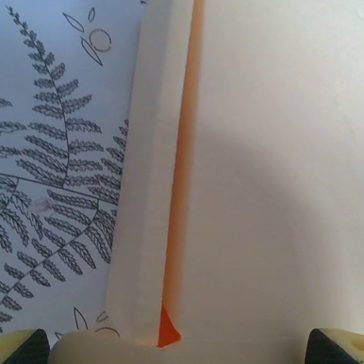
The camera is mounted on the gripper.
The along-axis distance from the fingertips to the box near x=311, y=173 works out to 2.8cm.
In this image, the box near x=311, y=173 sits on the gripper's right.
